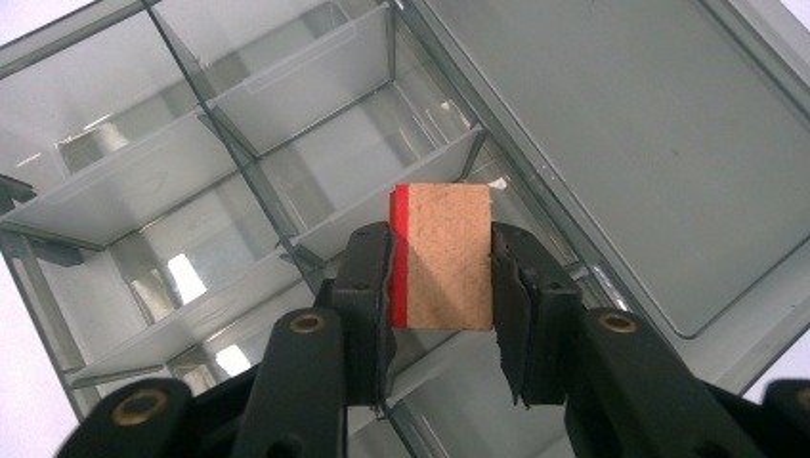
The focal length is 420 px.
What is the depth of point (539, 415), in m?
0.143
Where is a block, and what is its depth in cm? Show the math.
Position in the image: (449, 256)
Edge pixels: (440, 184), (440, 329)
Span in pixels = 329 - 184 = 145 px
Real span ≈ 3.0 cm
Distance = focal length · real span / span in pixels = 420 · 3.0 / 145 = 8.7 cm
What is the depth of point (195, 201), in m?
0.154
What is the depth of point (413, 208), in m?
0.085
